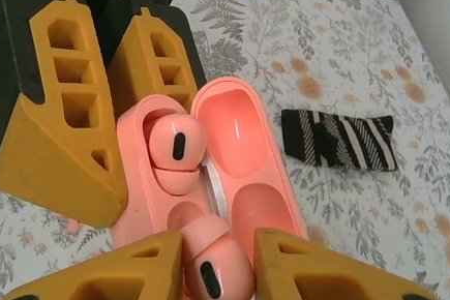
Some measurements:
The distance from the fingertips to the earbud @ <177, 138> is 29 millimeters.
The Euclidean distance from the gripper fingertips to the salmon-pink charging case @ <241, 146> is 32 millimeters.
